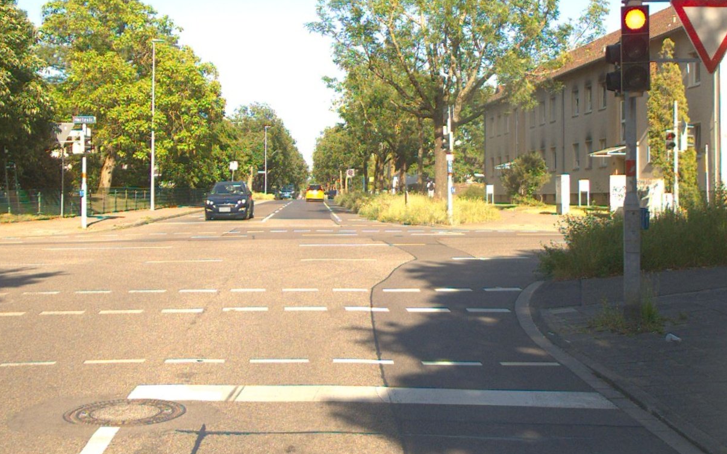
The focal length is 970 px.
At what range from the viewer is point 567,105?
2145 inches

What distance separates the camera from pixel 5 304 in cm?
1203

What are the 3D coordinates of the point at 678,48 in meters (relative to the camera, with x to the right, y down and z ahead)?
(13.10, -7.07, 40.38)

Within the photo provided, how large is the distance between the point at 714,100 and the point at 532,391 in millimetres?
33375

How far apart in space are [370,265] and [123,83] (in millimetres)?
37199

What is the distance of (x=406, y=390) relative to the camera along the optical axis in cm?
712

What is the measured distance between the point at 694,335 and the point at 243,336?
4.23 metres

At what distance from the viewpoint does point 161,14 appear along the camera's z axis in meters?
55.6

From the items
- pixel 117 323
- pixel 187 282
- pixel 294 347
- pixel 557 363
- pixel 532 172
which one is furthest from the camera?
pixel 532 172

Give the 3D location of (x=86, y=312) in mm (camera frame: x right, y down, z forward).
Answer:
(-3200, 936, 11232)

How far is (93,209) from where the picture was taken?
3864cm

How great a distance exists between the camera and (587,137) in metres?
51.5

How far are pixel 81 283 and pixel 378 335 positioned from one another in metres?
6.64

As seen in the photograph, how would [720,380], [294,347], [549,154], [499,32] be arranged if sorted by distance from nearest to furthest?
1. [720,380]
2. [294,347]
3. [499,32]
4. [549,154]

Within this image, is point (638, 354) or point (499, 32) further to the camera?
point (499, 32)

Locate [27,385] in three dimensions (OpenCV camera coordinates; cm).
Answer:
(-246, 111, 714)

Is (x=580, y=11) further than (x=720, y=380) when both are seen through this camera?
Yes

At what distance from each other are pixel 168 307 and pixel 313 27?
28194 millimetres

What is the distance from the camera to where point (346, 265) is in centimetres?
1680

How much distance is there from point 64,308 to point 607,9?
100 feet

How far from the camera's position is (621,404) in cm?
688

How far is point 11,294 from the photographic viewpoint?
514 inches

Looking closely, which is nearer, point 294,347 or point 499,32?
point 294,347
